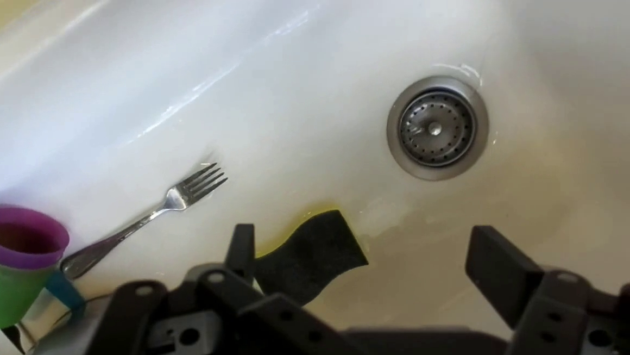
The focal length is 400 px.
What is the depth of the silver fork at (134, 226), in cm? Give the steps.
Real size ≈ 20.4 cm
Edges: (63, 273), (220, 170)
Size in pixels = √((220 − 63)² + (273 − 170)²) = 188 px
Depth = focal length × real size ÷ size in pixels = 400 × 20.4 ÷ 188 = 43.4 cm
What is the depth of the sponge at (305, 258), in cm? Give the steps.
Real size ≈ 6.7 cm
Edges: (290, 235), (324, 287)
Size in pixels = √((324 − 290)² + (287 − 235)²) = 62 px
Depth = focal length × real size ÷ size in pixels = 400 × 6.7 ÷ 62 = 43.2 cm
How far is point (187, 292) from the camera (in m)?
0.116
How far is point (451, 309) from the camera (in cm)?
45.6
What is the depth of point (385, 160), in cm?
43.2
